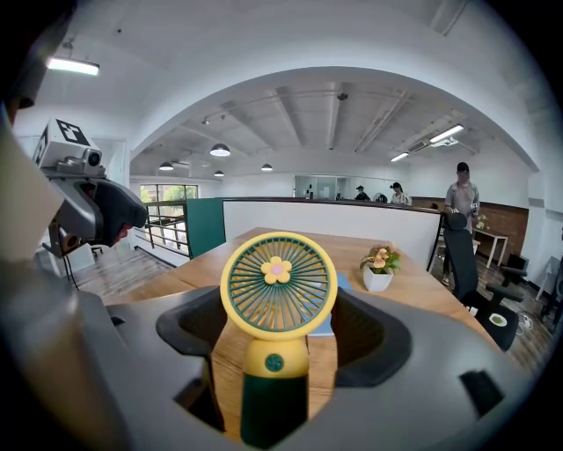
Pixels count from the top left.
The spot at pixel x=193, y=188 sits 5.8 metres from the camera.
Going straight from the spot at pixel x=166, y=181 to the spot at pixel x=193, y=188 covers 1.4 metres.
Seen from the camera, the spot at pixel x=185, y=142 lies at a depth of 4.1 metres.
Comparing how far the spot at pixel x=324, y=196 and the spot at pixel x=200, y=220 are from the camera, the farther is the spot at pixel x=324, y=196.
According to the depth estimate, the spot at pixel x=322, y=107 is 3.0 metres from the camera.
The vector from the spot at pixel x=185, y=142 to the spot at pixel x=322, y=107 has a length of 5.1 metres.
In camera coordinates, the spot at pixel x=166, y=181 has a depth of 4.5 metres.
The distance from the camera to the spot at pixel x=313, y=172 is 5.7 metres.
